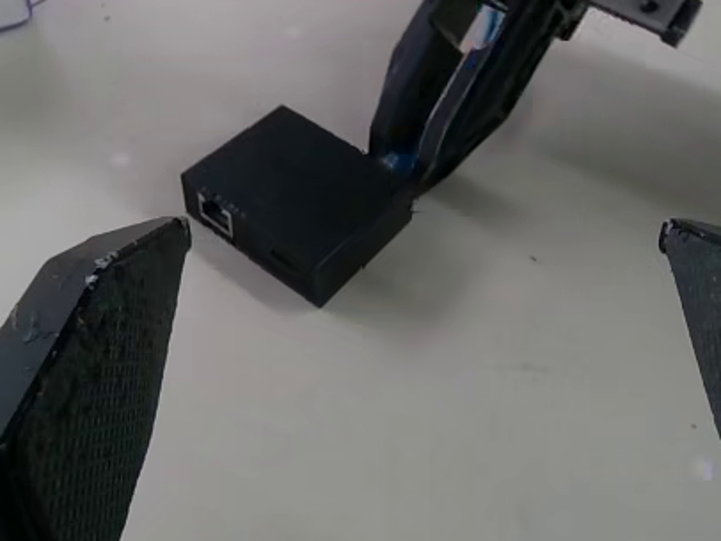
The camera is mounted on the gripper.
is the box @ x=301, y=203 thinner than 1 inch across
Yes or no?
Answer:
no
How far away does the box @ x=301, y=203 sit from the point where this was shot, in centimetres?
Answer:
Its depth is about 20.1 centimetres.
